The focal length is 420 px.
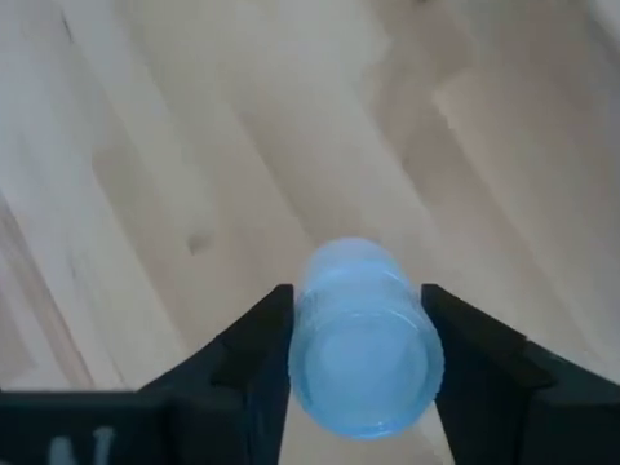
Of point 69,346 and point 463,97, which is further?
point 69,346

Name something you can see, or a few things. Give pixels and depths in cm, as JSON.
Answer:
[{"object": "bottle", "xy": [301, 339], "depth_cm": 8.2}, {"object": "bluish cap", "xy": [366, 348], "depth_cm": 8.1}]

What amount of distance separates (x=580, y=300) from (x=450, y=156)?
14.1 cm

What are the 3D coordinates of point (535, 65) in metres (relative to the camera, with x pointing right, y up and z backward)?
(0.172, 0.127, -0.311)

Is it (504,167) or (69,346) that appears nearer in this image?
(504,167)

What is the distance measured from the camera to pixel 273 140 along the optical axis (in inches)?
13.85

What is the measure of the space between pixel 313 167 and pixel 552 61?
7.82 inches

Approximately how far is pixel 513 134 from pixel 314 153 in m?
0.154

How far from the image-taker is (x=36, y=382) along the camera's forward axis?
0.389m

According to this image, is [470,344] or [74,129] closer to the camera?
[470,344]

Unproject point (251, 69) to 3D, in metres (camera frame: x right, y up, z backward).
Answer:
(-0.050, 0.140, -0.358)

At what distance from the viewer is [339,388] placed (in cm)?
8.2

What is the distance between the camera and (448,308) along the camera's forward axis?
89 mm

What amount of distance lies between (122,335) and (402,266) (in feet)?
0.826

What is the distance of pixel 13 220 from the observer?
401mm

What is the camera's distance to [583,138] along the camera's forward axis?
0.992 feet

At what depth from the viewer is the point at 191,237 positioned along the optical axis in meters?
0.363

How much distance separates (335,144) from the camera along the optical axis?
34.1 centimetres
